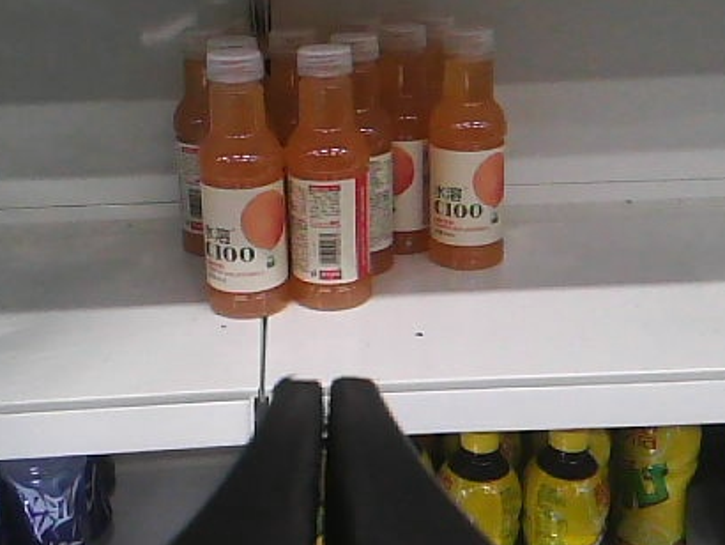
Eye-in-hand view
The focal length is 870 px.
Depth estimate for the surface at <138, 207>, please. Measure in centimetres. 86.0
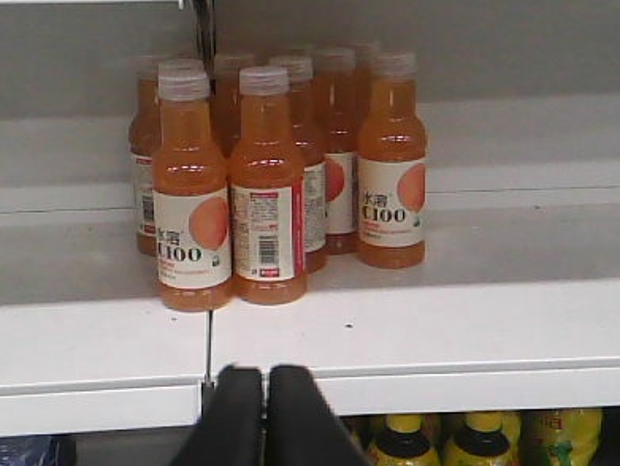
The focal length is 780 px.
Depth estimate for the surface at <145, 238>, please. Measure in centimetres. 76.7
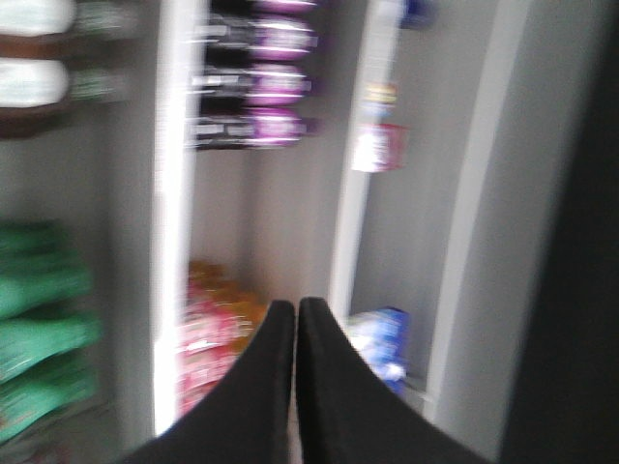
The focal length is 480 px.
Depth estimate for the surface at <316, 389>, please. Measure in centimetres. 8.0
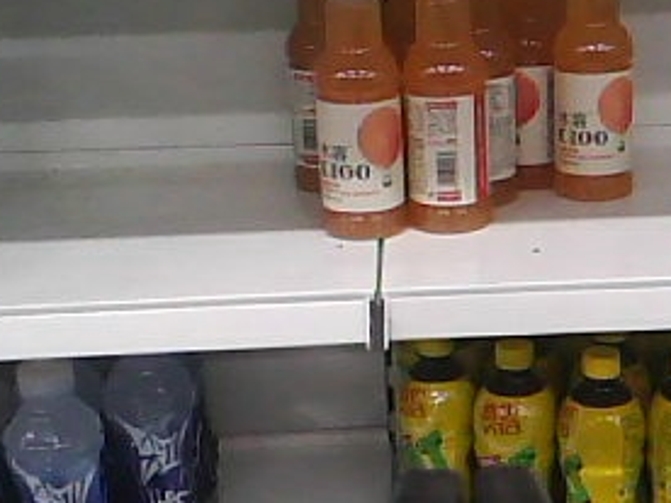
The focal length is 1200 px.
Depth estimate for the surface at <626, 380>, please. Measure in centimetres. 89.4
